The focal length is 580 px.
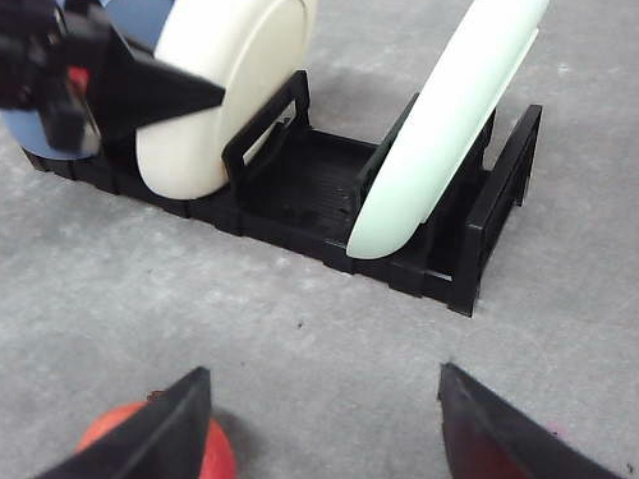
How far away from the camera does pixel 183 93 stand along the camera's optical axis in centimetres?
31.4

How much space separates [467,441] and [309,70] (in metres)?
0.509

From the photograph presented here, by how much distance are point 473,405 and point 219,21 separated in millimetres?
258

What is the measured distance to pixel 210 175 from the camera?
37.8cm

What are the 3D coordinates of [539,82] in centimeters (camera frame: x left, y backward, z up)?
(-19.4, -51.0, 13.8)

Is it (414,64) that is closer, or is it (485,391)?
(485,391)

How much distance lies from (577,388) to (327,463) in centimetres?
14.2

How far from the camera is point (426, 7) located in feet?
2.050

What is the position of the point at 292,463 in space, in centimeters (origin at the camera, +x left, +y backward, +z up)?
(1.5, -30.8, -11.9)

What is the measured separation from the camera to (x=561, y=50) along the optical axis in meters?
0.539

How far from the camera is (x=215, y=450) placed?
10.51 inches

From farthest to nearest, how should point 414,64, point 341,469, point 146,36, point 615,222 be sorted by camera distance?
point 414,64, point 146,36, point 615,222, point 341,469

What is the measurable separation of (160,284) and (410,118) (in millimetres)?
231

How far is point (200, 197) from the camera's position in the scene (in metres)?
0.424

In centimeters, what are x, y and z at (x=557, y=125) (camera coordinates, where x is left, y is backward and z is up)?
(-19.2, -46.8, 9.2)

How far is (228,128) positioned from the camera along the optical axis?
36.3 centimetres

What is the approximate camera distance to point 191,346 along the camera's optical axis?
36.6 centimetres

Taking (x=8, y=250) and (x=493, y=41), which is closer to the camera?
(x=493, y=41)

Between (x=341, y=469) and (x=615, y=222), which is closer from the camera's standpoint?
(x=341, y=469)

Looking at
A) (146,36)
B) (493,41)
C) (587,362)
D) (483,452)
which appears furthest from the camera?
(146,36)

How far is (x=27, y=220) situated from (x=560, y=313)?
40.1cm

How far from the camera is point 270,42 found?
351 mm

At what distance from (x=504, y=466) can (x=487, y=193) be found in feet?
0.823
